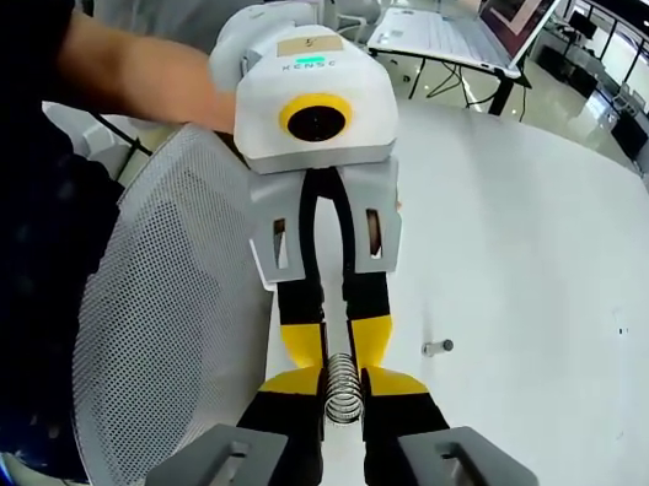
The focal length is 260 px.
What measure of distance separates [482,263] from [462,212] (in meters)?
0.078

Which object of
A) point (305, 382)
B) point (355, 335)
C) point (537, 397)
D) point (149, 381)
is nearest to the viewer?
point (305, 382)

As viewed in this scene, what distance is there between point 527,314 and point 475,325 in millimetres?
88

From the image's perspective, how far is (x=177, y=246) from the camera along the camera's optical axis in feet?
0.724

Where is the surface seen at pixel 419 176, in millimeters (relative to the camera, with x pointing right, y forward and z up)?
(140, 360, 101)

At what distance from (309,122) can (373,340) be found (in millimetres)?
104

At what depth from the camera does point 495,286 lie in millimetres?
274

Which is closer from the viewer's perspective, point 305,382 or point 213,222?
point 305,382

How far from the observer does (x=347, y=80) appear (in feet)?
0.270

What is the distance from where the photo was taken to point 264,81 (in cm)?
8.2

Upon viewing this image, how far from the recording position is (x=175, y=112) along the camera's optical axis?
194 millimetres

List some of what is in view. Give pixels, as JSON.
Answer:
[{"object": "mesh chair", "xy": [166, 334]}]

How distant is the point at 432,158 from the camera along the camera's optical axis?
0.377m

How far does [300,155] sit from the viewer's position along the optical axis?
0.390 ft

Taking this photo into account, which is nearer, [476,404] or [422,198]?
[476,404]

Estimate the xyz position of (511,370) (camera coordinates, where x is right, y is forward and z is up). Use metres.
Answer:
(0.223, 0.223, -0.149)

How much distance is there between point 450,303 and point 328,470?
233 mm

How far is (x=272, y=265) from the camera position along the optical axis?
5.02 inches
